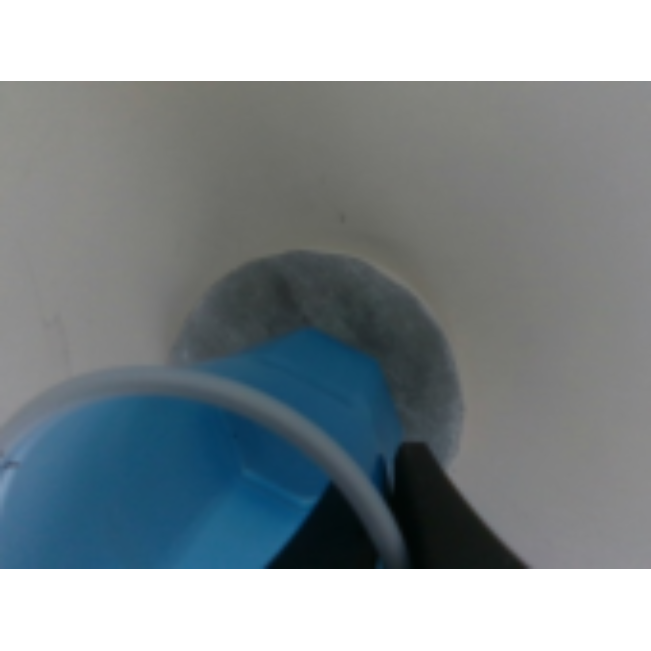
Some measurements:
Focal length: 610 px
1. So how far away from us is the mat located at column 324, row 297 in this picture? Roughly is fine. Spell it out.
seventeen centimetres
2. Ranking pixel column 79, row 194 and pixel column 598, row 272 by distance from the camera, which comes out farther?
pixel column 79, row 194
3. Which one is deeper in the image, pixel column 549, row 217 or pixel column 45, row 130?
pixel column 45, row 130
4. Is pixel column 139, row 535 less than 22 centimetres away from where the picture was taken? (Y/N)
Y
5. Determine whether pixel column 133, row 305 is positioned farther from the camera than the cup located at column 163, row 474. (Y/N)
Y
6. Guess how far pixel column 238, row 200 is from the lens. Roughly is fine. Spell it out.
eighteen centimetres
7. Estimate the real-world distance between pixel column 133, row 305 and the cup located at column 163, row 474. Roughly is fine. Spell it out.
six centimetres
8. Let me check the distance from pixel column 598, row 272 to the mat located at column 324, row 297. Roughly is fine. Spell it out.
seven centimetres
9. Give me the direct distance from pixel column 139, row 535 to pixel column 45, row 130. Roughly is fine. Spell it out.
twelve centimetres
